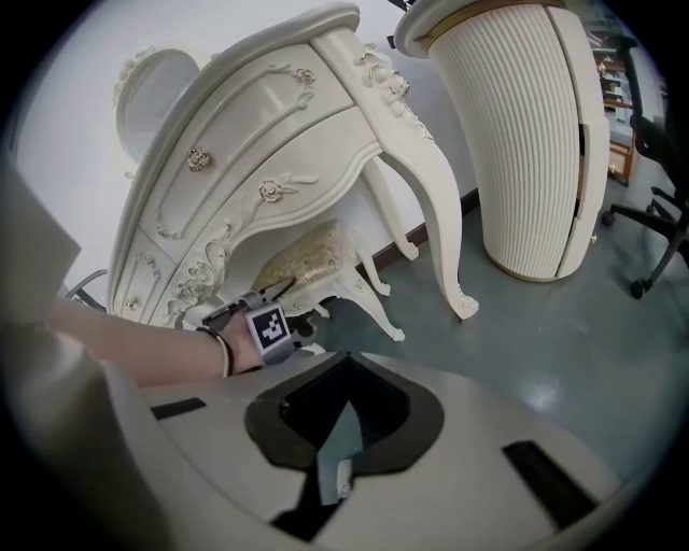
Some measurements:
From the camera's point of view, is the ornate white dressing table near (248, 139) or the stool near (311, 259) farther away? Farther: the stool
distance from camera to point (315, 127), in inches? I'd say 6.1 in.
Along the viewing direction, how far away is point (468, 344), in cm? 43.0 cm, roughly.
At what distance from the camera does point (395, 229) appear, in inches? Roughly 25.5 in.
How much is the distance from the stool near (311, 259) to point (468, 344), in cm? Somewhere around 54.2 cm.
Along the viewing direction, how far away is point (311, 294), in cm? Roughly 36.8 cm from the viewpoint.
